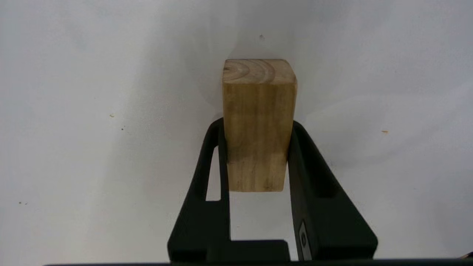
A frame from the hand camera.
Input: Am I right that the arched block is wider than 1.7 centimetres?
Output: Yes
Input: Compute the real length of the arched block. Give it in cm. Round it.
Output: 7 centimetres
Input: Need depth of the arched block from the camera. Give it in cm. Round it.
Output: 10 centimetres
